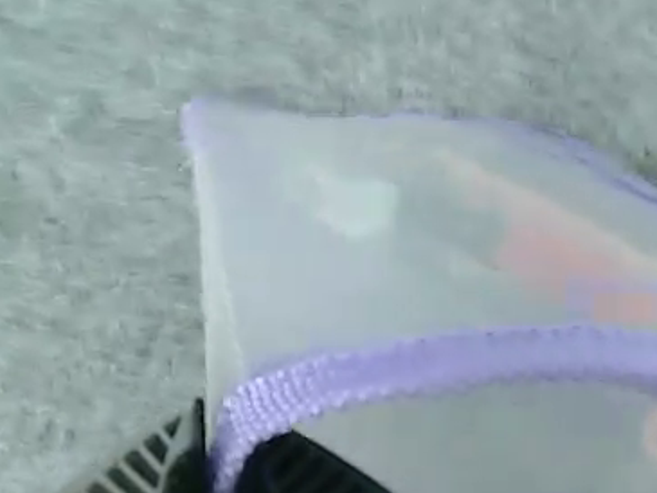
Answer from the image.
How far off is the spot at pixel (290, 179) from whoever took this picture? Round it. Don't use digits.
twenty-nine centimetres
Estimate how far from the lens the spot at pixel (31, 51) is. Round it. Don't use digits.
thirty centimetres
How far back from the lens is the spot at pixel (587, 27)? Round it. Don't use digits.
thirty-three centimetres
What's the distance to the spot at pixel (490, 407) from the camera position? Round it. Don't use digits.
twenty-nine centimetres
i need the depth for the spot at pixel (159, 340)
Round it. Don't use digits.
twenty-nine centimetres
